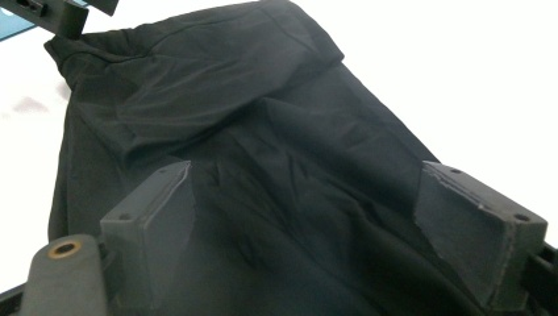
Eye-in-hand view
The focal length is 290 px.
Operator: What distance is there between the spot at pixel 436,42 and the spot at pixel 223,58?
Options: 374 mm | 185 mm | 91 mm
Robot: 185 mm
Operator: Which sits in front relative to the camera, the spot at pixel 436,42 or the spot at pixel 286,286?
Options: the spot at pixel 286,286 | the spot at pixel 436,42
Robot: the spot at pixel 286,286
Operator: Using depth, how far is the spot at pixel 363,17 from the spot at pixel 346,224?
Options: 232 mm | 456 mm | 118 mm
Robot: 232 mm
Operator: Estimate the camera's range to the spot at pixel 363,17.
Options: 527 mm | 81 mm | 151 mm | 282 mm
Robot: 282 mm
